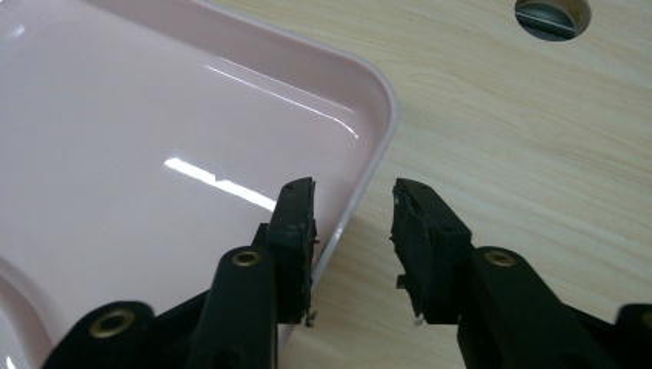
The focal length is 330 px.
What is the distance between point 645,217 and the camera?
0.191 meters

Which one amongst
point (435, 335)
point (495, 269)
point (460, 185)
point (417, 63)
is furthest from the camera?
point (417, 63)

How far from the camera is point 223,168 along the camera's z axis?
0.209 m

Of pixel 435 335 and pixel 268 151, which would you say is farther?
pixel 268 151

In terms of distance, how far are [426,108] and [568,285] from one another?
13.2 cm

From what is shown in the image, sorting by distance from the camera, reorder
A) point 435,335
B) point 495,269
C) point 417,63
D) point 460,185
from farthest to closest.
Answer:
point 417,63 → point 460,185 → point 435,335 → point 495,269

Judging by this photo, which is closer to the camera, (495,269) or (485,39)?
(495,269)

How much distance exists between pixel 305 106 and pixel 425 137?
8.0 centimetres

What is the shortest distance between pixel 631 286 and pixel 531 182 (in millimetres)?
74

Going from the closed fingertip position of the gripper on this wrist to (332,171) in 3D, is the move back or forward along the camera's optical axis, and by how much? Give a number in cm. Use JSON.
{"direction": "forward", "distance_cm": 9.3}

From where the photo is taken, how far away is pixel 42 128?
222 millimetres

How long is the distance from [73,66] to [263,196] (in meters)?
0.171

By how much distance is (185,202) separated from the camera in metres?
0.205

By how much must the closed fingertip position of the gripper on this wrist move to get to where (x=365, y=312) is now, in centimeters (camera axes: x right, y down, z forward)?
(1.4, 6.5, 7.7)

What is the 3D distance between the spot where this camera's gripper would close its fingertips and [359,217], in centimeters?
9.4

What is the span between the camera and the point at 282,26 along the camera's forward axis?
0.813 ft

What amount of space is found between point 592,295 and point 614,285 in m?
0.013

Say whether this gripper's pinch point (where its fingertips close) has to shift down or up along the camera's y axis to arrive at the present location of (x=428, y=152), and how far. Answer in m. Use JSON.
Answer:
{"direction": "up", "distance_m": 0.029}

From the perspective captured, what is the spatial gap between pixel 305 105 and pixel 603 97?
19.1 centimetres

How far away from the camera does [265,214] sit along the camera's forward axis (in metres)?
0.199

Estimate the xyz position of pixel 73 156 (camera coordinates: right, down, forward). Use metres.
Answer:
(-0.163, -0.019, 0.214)

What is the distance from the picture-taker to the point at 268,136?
213mm

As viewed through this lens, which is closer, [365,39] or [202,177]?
[202,177]

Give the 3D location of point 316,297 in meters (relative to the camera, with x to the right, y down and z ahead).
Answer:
(-0.005, 0.065, 0.194)

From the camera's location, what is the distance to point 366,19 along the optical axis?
24.4 cm

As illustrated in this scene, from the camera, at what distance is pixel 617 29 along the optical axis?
8.81 inches

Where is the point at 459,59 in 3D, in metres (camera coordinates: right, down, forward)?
(0.092, -0.087, 0.228)
